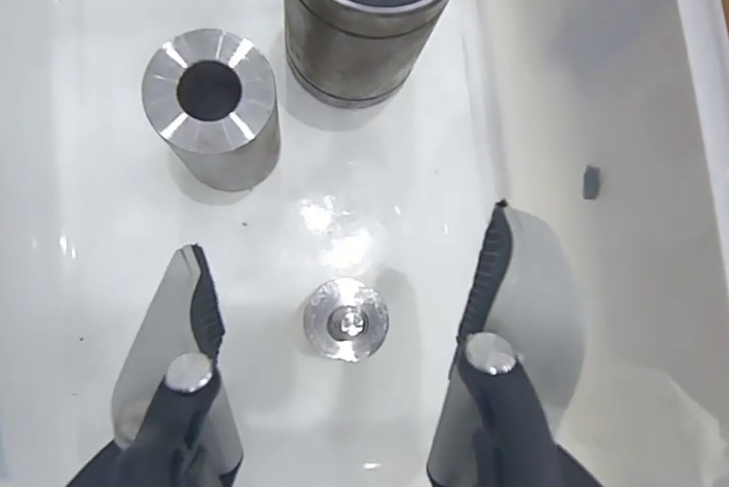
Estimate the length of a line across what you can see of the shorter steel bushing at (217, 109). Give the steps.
Actual span ≈ 3.6 cm
Opposite edges: (147, 117), (276, 103)
Span in pixels = √((276 − 147)² + (117 − 103)²) = 130 px
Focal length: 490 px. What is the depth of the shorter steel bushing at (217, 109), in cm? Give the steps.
Distance = focal length × actual span ÷ span in pixels = 490 × 3.6 ÷ 130 = 13.6 cm
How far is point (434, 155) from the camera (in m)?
0.197
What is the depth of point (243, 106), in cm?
14.0
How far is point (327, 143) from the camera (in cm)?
19.4
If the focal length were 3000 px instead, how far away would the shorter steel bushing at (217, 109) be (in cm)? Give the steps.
Distance = focal length × actual span ÷ span in pixels = 3000 × 3.6 ÷ 130 = 83.1 cm
